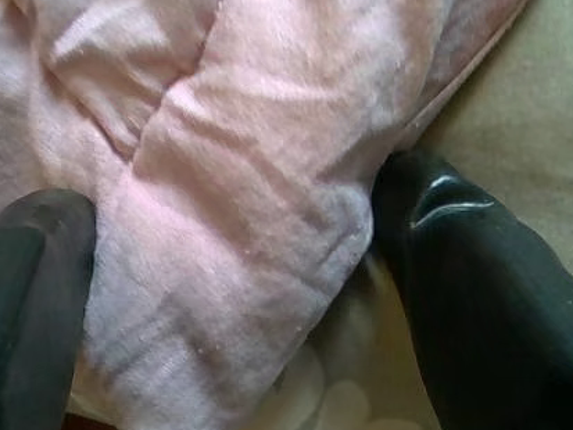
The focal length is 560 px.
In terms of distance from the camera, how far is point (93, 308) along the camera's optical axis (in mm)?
89

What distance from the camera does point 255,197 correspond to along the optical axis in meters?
0.08

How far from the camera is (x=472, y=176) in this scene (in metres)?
0.09

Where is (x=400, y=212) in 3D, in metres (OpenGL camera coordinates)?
(0.018, 0.000, -0.089)

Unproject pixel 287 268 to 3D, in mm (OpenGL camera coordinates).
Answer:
(0, -8, -84)

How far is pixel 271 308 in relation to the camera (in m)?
0.09

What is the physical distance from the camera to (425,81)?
90 mm

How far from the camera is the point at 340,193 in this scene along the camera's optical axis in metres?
0.09

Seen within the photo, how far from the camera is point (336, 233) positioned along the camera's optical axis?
3.43 inches

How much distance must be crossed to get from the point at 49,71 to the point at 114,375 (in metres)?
0.05

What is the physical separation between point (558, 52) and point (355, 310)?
0.05m

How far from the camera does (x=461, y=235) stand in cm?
7.8

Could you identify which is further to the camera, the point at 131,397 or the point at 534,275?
the point at 131,397

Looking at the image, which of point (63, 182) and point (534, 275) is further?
point (63, 182)

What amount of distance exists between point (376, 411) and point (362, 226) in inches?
1.60

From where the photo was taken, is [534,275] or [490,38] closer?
[534,275]

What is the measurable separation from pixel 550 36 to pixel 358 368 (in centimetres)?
6.4

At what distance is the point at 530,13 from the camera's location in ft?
0.29

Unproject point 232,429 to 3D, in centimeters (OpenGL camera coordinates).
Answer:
(-1.0, -3.8, -9.5)

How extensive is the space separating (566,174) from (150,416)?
3.00 inches

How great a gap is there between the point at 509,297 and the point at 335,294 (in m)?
0.03
